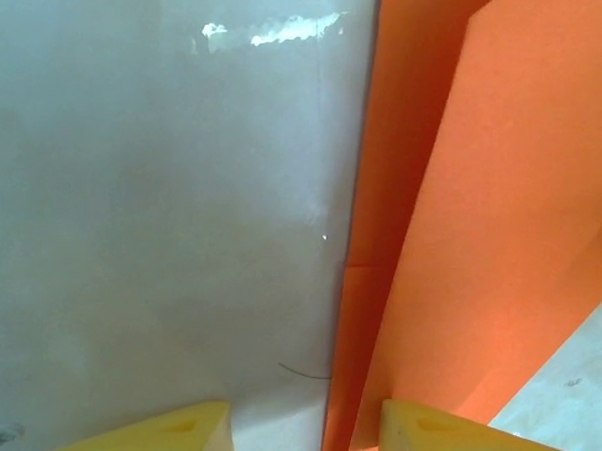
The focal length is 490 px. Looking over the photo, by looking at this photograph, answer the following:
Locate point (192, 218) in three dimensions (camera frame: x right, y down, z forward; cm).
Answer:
(-1.7, -0.1, 7.4)

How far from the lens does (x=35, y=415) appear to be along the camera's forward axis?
7.5 centimetres

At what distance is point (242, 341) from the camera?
0.085 m

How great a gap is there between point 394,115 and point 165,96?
0.122 feet

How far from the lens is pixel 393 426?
0.080 meters

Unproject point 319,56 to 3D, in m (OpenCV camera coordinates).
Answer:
(0.003, -0.025, 0.074)

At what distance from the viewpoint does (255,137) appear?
7.4 cm

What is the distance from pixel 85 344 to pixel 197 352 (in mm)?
18

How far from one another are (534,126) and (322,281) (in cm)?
5.1

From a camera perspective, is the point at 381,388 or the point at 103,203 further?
the point at 381,388

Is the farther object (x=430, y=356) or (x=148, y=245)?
(x=430, y=356)

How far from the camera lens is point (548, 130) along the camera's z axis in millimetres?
96

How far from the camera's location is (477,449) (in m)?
0.069

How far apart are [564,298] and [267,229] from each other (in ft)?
0.266

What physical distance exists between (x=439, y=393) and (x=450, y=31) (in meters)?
0.076

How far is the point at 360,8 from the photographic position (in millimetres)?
74

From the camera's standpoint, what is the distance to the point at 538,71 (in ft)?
0.297

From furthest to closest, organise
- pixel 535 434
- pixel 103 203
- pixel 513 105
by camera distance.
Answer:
pixel 535 434 > pixel 513 105 > pixel 103 203

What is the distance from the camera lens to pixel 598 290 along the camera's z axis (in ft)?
0.400

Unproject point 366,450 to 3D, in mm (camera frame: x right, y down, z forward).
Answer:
(14, 49, 105)

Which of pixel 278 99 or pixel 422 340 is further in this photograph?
pixel 422 340

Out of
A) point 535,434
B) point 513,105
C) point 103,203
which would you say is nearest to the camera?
point 103,203
